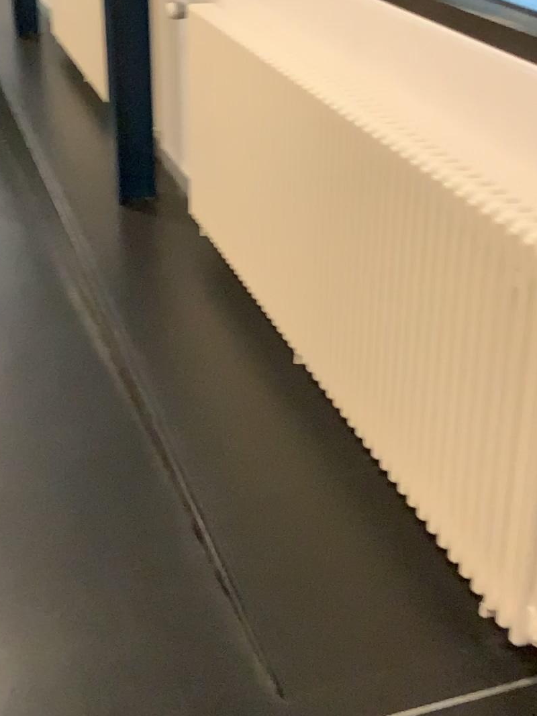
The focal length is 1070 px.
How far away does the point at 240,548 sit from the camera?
235 centimetres

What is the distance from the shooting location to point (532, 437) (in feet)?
6.03

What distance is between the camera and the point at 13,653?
2.09 m

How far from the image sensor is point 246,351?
10.1 feet

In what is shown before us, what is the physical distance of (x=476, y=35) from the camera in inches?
76.3

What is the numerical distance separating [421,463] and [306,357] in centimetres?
67

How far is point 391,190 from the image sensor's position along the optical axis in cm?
216

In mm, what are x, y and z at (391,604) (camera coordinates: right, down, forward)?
(244, 483, 2175)

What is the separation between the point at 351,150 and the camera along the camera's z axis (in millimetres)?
2322

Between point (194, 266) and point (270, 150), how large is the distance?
82cm

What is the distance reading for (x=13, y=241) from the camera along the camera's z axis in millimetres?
4270

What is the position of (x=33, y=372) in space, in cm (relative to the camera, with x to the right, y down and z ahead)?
(-70, 4, 323)

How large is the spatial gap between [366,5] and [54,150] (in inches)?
107

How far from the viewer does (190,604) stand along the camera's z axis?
221cm

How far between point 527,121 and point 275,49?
3.71 feet

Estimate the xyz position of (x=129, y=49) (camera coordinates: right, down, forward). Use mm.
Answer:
(-519, -1146, 3898)
